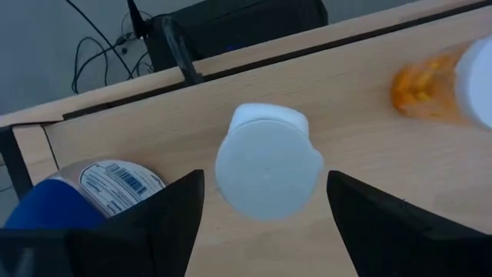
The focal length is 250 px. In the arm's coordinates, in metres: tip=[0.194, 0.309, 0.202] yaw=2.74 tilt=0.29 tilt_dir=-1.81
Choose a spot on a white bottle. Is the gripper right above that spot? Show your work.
White bottle: pixel (269, 162)
Going straight down, the gripper lands at: (270, 184)
Error right in the picture: about -0.001 m
Error up in the picture: about 0.012 m
Picture right, in the arm's axes = (cos(yaw), sin(yaw)) = (cos(2.74), sin(2.74)) = (-0.920, 0.391)
Picture up, in the arm's axes = (-sin(yaw), cos(yaw)) = (-0.391, -0.920)
Move = error right * picture right + error up * picture up = -0.001 * (-0.920, 0.391) + 0.012 * (-0.391, -0.920) = (-0.004, -0.011) m
New position = tip + move = (0.194, 0.309) + (-0.004, -0.011) = (0.190, 0.298) m
Length of the move = sqrt((-0.004)^2 + (-0.011)^2) = 0.012 m
Lined up (within 0.02 m)? 0.012 < 0.02, so yes
